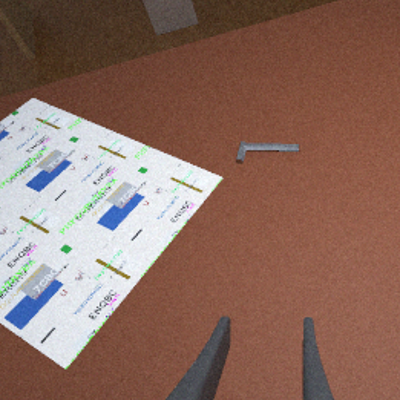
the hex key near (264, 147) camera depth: 43.3 cm
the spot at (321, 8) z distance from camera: 57.5 cm
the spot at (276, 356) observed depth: 31.3 cm
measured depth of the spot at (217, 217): 40.5 cm
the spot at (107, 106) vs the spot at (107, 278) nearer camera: the spot at (107, 278)
